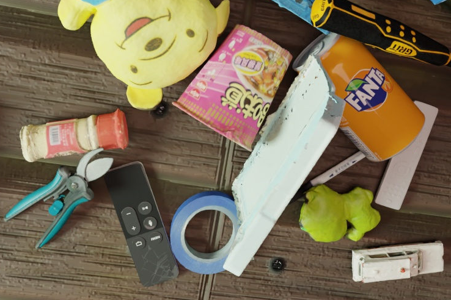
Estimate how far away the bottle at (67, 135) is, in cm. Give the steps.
Edges: (20, 143), (127, 128)
Actual span across the view ≈ 11.6 cm
Span in the image = √((127 − 20)² + (143 − 128)²) = 108 px
Focal length ≈ 560 px
Distance from the camera = focal length × actual span / span in the image = 560 × 11.6 / 108 = 60.1 cm
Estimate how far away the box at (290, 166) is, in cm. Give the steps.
Edges: (335, 94), (223, 266)
Actual span across the view ≈ 20.2 cm
Span in the image = √((335 − 223)² + (266 − 94)²) = 205 px
Distance from the camera = focal length × actual span / span in the image = 560 × 20.2 / 205 = 55.2 cm
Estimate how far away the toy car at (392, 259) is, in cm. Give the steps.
Edges: (351, 267), (443, 257)
Actual span across the view ≈ 10.9 cm
Span in the image = √((443 − 351)² + (267 − 257)²) = 93 px
Distance from the camera = focal length × actual span / span in the image = 560 × 10.9 / 93 = 65.6 cm
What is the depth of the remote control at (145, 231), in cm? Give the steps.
Edges: (121, 165), (161, 282)
Actual span across the view ≈ 14.1 cm
Span in the image = √((161 − 121)² + (282 − 165)²) = 124 px
Distance from the camera = focal length × actual span / span in the image = 560 × 14.1 / 124 = 63.7 cm
